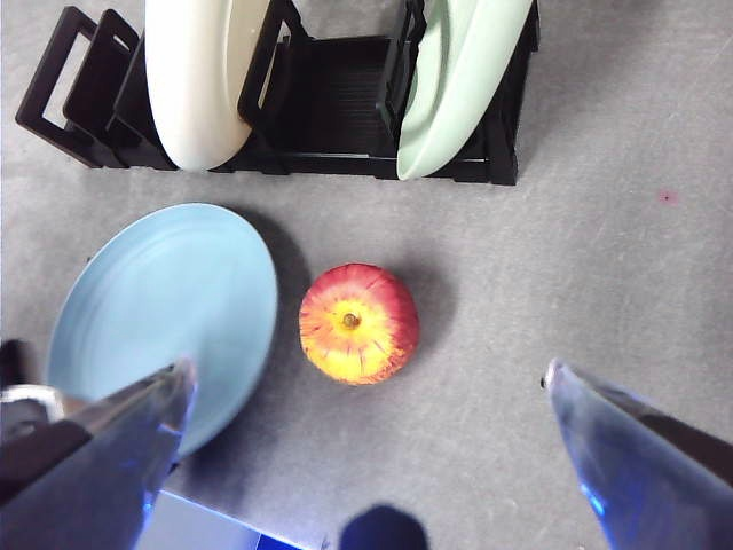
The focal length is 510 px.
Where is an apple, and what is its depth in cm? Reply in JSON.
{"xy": [360, 325], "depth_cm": 28.8}
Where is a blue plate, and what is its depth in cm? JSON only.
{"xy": [181, 285], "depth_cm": 41.4}
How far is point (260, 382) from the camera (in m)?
0.366
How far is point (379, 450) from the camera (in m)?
0.323
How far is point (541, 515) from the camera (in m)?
0.283
